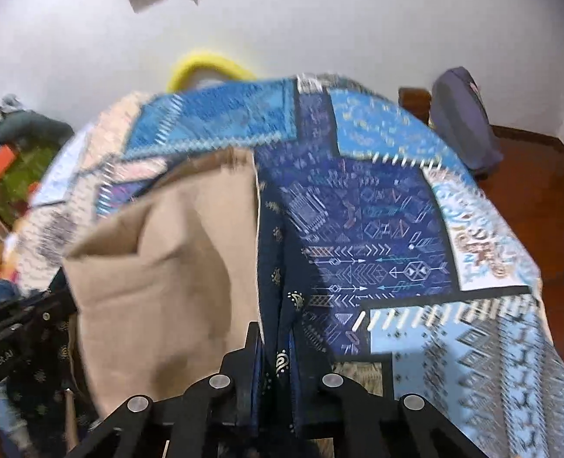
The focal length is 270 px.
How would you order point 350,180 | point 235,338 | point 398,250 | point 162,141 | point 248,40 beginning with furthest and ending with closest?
point 248,40
point 162,141
point 350,180
point 398,250
point 235,338

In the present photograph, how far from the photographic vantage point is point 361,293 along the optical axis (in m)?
0.171

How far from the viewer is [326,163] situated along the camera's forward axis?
251mm

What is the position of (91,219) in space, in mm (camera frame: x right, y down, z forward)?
(-275, -22, 316)

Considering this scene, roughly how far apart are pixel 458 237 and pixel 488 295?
0.051 meters

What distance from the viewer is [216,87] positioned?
1.298 feet

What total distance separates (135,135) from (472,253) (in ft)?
1.451

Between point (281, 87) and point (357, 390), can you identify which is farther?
point (281, 87)

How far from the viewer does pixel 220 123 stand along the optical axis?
0.352m

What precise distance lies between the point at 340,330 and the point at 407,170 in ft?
0.534

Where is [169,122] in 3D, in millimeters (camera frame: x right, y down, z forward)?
(-168, -165, 357)

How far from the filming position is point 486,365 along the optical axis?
0.118m

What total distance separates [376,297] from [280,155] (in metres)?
0.183

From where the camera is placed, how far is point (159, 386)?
0.099 m

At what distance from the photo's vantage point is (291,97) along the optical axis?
1.173ft

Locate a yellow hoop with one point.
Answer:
(206,64)

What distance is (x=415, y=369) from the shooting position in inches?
5.24

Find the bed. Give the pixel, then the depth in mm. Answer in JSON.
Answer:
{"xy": [379, 244], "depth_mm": 189}
